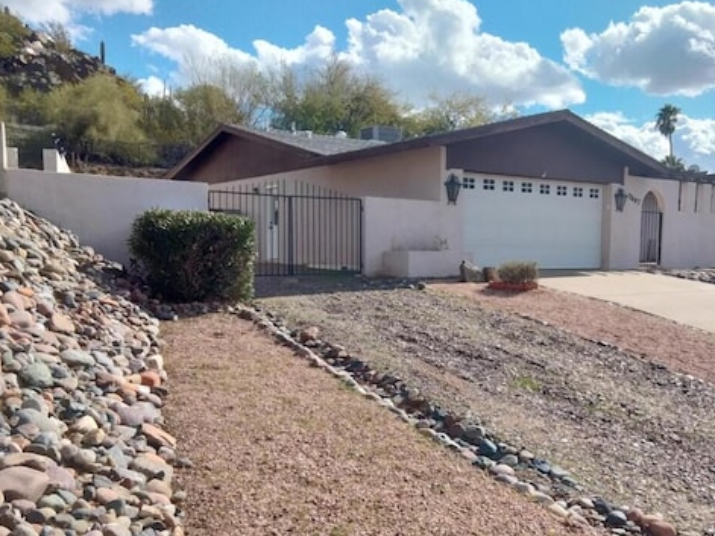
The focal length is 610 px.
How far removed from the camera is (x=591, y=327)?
958cm

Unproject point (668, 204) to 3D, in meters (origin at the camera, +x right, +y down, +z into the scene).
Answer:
(10.29, -2.11, 19.53)

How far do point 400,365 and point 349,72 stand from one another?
32.7 m

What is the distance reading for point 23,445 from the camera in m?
3.39

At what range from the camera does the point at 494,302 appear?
10.7 meters

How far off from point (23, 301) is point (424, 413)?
3.70m

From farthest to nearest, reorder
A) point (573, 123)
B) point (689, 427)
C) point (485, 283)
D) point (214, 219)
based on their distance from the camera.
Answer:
point (573, 123) > point (485, 283) > point (214, 219) > point (689, 427)

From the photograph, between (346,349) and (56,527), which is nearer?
(56,527)

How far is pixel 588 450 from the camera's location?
17.1ft

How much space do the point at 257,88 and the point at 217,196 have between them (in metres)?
16.9

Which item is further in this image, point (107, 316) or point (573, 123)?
point (573, 123)

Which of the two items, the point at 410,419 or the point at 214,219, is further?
the point at 214,219

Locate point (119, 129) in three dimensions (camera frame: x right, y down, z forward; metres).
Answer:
(-12.10, -7.06, 32.49)

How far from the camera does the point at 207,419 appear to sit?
4.81 m

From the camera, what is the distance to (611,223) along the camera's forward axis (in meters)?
17.5

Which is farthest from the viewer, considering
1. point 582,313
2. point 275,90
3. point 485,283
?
point 275,90

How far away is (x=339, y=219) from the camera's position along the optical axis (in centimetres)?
1556

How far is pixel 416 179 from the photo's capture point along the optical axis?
15.0 m

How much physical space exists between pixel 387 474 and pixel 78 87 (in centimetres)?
3533

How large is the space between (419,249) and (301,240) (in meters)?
4.18

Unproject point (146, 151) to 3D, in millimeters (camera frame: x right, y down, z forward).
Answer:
(-10534, -5873, 31842)

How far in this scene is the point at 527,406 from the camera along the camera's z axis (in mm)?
6083

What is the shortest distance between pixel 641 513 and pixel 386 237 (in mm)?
9712
